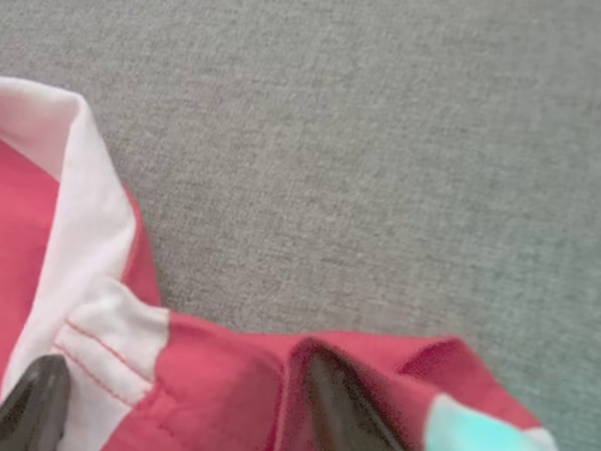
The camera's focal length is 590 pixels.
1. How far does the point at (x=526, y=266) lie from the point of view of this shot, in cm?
Around 13.9cm
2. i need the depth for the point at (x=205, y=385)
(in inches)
Around 3.7in
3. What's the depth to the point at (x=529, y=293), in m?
Around 0.135m
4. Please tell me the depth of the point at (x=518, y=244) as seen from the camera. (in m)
Around 0.141m
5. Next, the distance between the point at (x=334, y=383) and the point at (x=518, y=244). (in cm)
Around 6.5cm
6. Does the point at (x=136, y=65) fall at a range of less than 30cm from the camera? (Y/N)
Y
